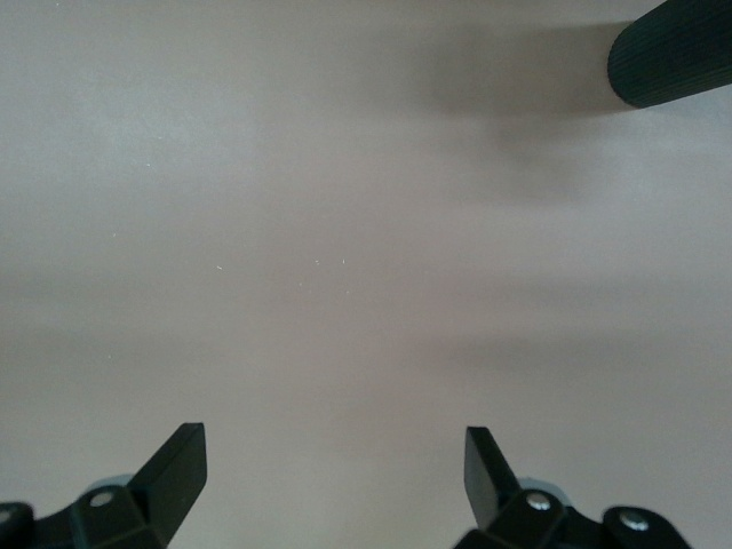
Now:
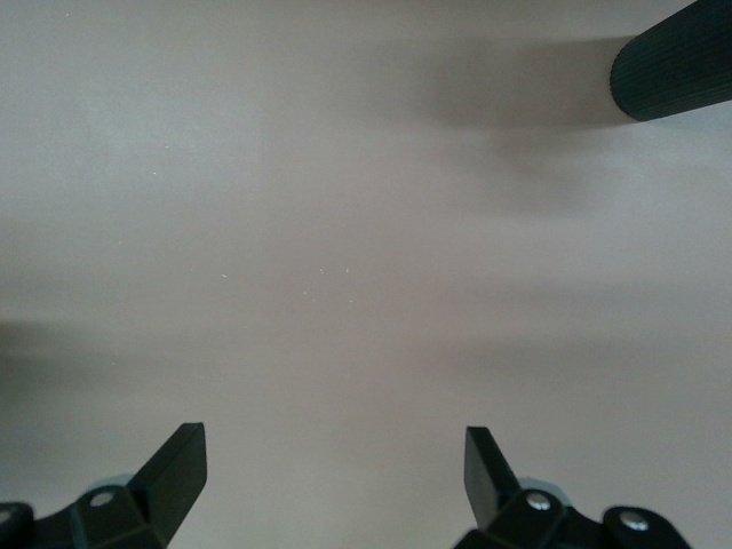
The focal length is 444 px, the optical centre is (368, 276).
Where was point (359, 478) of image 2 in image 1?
[357, 470]
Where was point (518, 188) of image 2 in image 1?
[515, 177]
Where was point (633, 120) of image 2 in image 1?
[630, 107]
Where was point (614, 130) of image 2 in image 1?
[612, 118]
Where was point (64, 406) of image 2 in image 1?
[61, 399]
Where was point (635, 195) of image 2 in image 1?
[633, 183]
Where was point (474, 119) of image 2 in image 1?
[469, 107]
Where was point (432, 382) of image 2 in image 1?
[430, 373]
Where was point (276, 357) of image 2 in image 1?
[272, 349]
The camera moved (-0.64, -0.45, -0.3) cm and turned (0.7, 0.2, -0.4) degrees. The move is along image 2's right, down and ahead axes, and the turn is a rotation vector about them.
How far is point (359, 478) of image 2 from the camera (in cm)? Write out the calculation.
Same point in image 1: (357, 470)
Lens distortion: small
With the camera's turn undone = (357, 470) rotated by (-0.7, -0.2, 0.4) degrees = (354, 476)
Shift in x = 354 - 359 = -5 px, too small to triangulate
Estimated depth ≈ 60.3 cm
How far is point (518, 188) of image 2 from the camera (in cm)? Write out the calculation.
Same point in image 1: (515, 177)
Lens distortion: small
With the camera's turn undone = (515, 177) rotated by (-0.7, -0.2, 0.4) degrees = (514, 184)
Shift in x = 514 - 518 = -4 px, too small to triangulate
Estimated depth ≈ 53.0 cm
